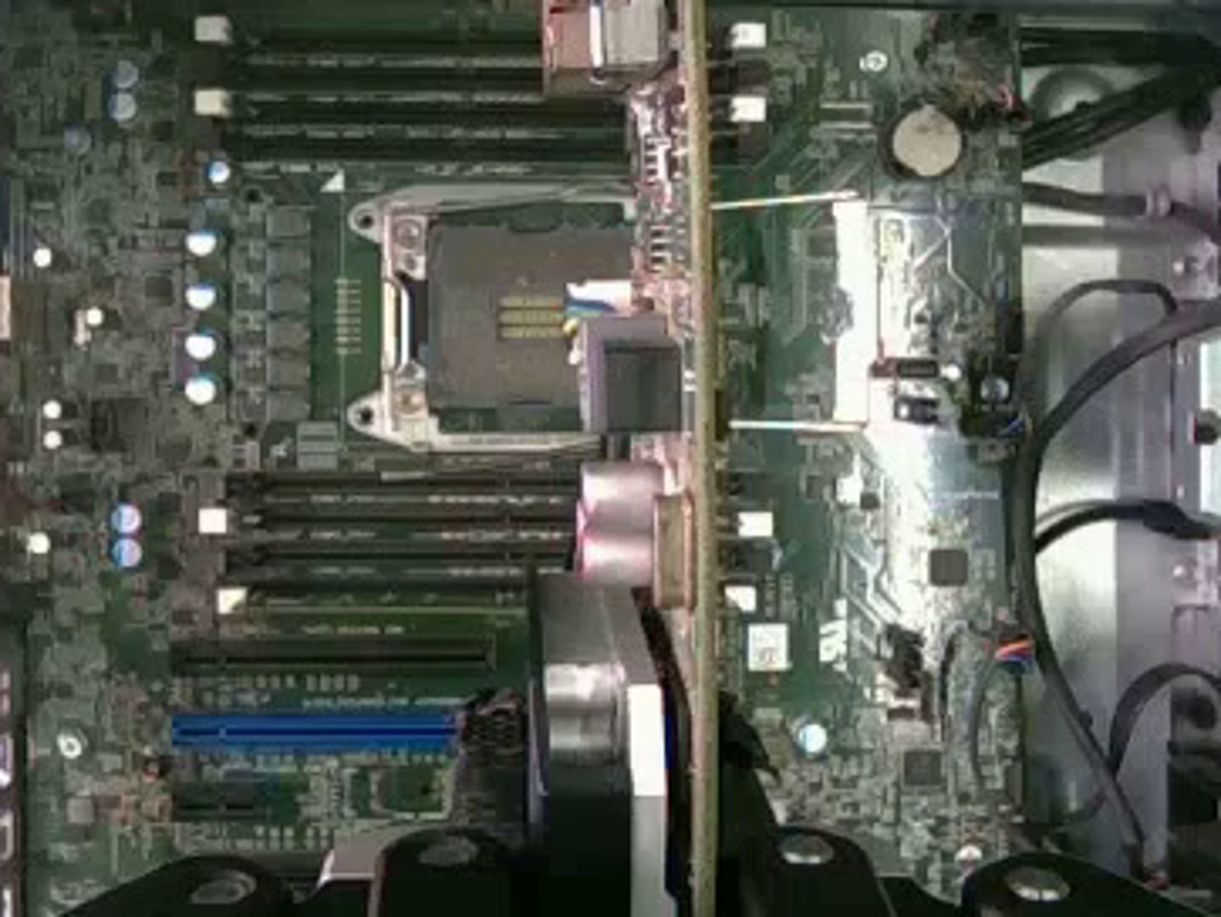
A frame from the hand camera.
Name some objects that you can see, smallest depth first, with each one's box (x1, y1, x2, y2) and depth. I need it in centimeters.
- black memory slot: [229, 523, 573, 563]; 38.6 cm
- black memory slot: [219, 560, 533, 597]; 38.7 cm
- black memory slot: [243, 489, 577, 529]; 38.7 cm

